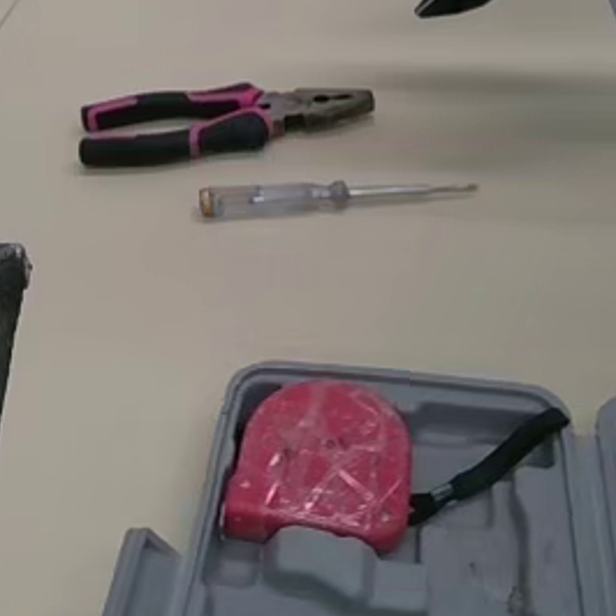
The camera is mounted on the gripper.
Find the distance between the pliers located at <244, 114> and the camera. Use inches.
The pliers located at <244, 114> sits about 18.5 inches away.
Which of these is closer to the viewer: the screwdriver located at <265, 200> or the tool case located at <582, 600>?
The tool case is closest.
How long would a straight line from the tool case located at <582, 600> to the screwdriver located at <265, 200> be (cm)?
About 22.2 centimeters, straight-line.
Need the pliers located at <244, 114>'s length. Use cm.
It's about 14.9 centimeters long.
